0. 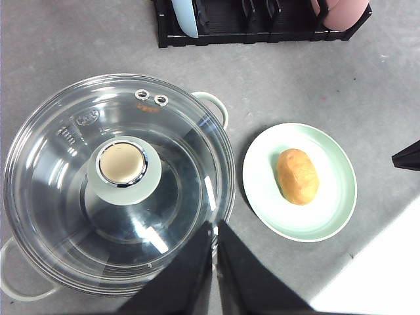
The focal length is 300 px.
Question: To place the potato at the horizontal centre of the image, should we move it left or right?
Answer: left

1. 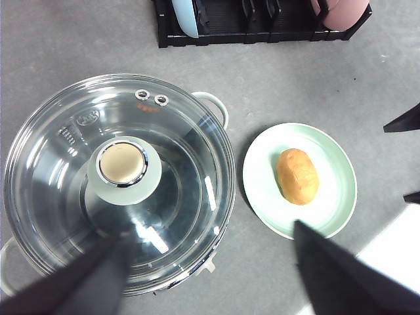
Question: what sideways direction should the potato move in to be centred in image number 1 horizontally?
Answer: left

